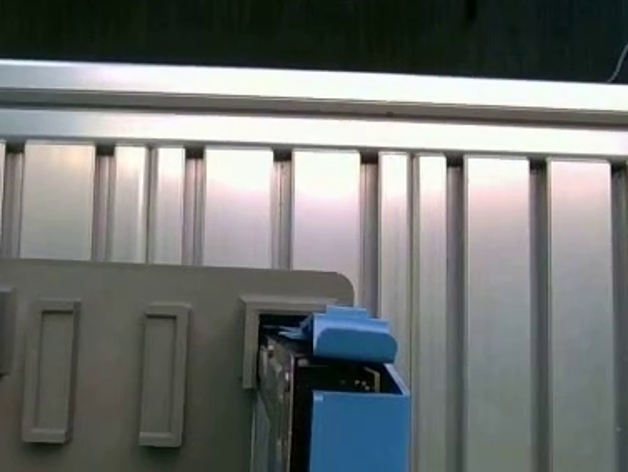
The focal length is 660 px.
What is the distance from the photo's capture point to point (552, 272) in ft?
1.00

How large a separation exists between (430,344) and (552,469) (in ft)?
0.26

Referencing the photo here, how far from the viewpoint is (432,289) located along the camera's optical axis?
30.0cm

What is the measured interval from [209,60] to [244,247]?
883mm

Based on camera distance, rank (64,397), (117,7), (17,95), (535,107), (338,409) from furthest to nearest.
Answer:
(117,7), (535,107), (17,95), (64,397), (338,409)

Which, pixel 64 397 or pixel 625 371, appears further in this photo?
pixel 625 371

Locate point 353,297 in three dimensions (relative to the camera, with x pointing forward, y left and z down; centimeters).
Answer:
(29.0, -1.7, 2.7)

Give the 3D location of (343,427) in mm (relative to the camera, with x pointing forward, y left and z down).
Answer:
(129, -6, 38)

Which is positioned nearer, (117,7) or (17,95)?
(17,95)

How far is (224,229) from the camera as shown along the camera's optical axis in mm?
291

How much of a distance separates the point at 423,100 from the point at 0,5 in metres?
1.01

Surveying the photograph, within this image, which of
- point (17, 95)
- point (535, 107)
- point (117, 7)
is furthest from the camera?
point (117, 7)

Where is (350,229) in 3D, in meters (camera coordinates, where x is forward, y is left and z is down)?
(0.298, -0.016, -0.003)

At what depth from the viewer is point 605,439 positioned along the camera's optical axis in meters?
0.30

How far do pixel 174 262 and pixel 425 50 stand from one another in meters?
0.96

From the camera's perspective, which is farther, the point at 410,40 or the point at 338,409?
the point at 410,40

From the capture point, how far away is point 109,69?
0.29 m

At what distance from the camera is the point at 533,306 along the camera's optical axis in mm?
307

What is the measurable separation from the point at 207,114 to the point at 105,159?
0.05 m

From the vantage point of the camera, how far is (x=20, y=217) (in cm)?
28.1

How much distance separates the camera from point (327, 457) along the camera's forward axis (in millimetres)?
128

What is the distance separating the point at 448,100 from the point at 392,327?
0.351ft

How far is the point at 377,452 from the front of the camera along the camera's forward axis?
13.0 centimetres
